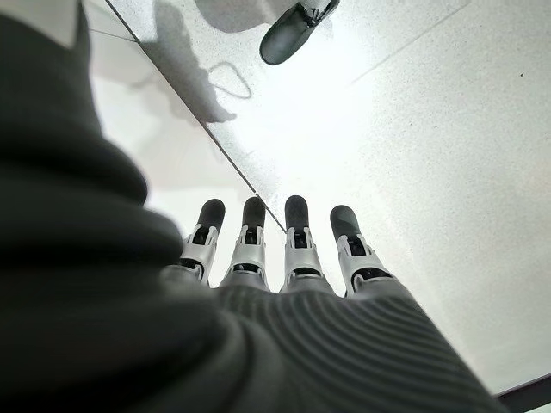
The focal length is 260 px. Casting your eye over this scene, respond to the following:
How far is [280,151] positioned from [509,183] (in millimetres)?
544

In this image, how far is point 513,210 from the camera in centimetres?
61.8

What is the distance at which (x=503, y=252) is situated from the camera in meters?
0.663

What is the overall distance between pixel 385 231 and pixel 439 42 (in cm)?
41.9

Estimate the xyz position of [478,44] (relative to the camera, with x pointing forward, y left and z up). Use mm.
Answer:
(491, -440, 322)

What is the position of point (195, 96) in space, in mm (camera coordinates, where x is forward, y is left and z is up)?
(563, 127, 246)

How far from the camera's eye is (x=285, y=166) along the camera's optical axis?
2.017 feet

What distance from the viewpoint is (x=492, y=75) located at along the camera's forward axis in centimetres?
51.1

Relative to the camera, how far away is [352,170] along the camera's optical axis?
0.609 metres

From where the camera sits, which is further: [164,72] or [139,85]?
[164,72]

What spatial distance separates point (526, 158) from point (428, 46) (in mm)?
353

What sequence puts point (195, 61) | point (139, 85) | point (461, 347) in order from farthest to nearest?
point (461, 347), point (195, 61), point (139, 85)

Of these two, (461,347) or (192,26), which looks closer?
(192,26)

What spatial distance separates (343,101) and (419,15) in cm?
19.7

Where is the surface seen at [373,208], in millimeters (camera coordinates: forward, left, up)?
(643, -300, 0)

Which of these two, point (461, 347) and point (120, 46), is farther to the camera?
point (461, 347)

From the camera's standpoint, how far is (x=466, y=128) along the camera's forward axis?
55.6 centimetres

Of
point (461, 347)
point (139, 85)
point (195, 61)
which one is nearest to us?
point (139, 85)

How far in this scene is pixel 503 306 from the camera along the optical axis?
734 mm

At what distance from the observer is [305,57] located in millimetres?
521

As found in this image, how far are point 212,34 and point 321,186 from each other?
402 mm

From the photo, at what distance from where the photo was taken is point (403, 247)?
0.679m

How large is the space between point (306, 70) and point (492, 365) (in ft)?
3.630
